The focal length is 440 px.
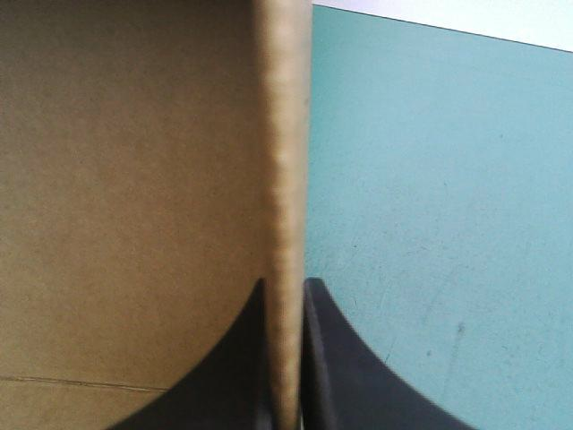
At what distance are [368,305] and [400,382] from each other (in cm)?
36.1

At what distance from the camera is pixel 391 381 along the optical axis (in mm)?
74

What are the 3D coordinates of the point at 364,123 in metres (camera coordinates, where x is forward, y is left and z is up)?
(0.507, -0.091, 0.081)

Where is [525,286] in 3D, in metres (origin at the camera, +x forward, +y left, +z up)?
(0.418, -0.224, -0.086)

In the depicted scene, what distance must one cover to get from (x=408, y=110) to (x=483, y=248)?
17.4 centimetres

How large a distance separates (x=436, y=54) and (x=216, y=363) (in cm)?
54.0

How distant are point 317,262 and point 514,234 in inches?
7.71

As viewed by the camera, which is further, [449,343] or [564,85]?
[564,85]

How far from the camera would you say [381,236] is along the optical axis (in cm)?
44.9

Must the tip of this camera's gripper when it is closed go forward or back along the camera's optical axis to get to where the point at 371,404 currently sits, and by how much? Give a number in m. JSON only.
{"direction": "back", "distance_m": 0.056}

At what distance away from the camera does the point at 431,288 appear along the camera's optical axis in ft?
1.39

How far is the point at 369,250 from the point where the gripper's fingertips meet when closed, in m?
0.33

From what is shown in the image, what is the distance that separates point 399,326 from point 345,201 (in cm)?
13.5

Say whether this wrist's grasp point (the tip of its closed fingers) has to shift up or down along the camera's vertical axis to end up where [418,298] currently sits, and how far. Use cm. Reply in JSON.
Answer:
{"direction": "down", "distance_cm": 6.7}

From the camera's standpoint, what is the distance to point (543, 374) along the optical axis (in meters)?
0.39

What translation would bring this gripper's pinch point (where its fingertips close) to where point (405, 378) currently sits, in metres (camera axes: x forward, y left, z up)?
(0.271, -0.104, -0.131)

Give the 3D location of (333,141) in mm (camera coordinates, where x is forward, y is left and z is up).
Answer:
(501, -55, 60)

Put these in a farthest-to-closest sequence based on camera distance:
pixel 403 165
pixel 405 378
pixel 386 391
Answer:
pixel 403 165, pixel 405 378, pixel 386 391

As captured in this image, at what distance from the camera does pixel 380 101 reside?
518 mm

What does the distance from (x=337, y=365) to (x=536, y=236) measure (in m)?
0.43

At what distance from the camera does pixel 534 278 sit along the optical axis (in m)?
0.42

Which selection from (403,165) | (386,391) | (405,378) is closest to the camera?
(386,391)

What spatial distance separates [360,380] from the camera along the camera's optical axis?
0.241ft

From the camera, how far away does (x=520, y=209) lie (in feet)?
1.48

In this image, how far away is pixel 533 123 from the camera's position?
49.0 cm

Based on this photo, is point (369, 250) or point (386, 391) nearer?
point (386, 391)

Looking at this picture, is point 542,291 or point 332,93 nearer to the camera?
point 542,291
